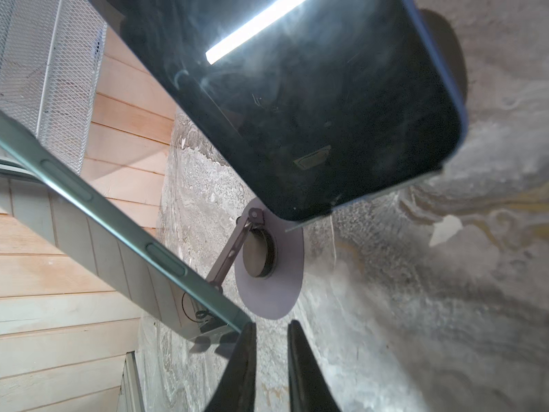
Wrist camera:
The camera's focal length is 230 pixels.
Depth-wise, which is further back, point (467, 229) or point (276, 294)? Point (276, 294)
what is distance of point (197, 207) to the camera 29.3 centimeters
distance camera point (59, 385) 46.7 centimeters
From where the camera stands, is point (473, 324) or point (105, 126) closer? Point (473, 324)
